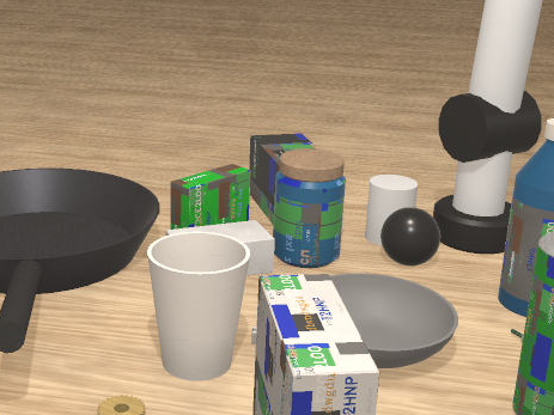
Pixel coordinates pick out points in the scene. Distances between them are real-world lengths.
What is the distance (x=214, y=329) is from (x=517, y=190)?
0.297 meters

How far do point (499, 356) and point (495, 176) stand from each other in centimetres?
23.4

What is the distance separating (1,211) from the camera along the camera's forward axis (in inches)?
35.81

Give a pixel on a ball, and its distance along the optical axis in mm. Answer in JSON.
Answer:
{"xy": [411, 236], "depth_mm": 822}

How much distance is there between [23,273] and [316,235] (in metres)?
0.279

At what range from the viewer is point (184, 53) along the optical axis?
1788mm

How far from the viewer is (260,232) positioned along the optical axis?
82.3 cm

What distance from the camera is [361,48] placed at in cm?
191.2

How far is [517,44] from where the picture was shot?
0.823 m

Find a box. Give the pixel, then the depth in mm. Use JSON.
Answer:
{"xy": [211, 197], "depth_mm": 839}

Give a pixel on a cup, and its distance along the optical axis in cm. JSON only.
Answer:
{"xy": [198, 300], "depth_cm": 61.1}

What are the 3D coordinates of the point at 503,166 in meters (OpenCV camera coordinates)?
(0.224, -0.041, 0.877)

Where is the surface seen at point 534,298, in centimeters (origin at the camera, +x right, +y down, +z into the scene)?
(17.1, 6.0, 59.1)

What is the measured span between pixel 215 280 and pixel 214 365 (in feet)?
0.247

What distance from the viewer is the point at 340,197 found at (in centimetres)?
82.2

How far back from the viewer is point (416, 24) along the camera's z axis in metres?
2.251

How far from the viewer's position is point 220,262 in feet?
2.197
